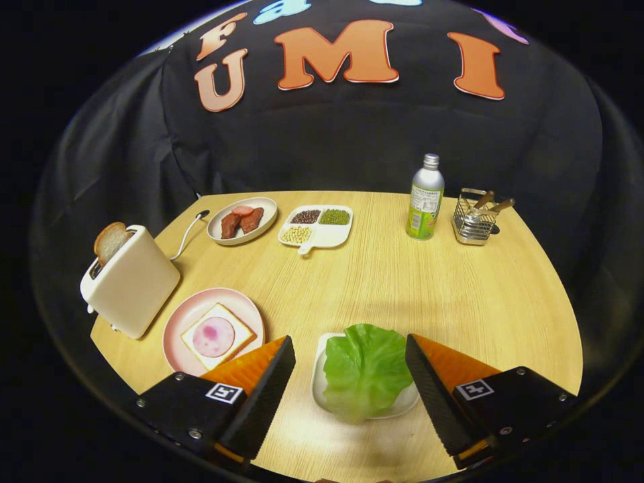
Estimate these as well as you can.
From the camera, how far is the table near (384, 282)? [centimeters]
35.9
Who's farther from the camera here, the point at (180, 247) or the small white tray near (318, 376)?
point at (180, 247)
Camera distance of the pink plate near (183, 322)? [centimeters]
32.3
Along the viewing direction, how far away is the point at (494, 125)? [centimeters]
40.8
The point at (440, 400) and the point at (484, 141): which of them is farther from the lens?
point at (484, 141)
Find the depth of the point at (180, 210). [centimeters]
102.7
how far away is the table near (384, 282) from the pink plate near (183, 322)
[centimeters]
38.0
Estimate the camera's range to the point at (339, 123). [centimeters]
60.2
